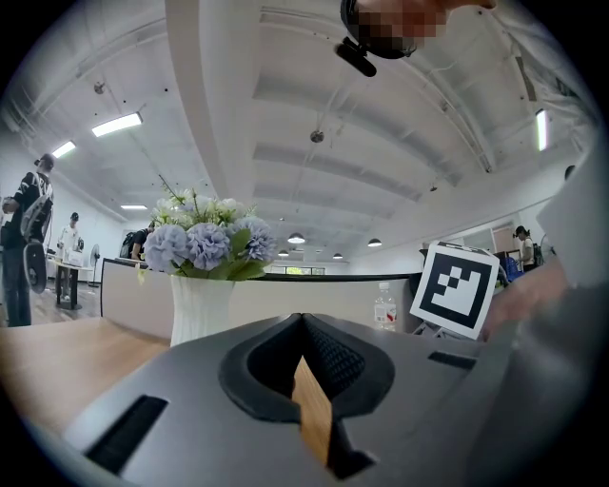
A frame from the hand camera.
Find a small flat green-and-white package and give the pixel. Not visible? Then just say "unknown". unknown
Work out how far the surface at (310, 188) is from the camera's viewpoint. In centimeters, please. about 384.4 cm
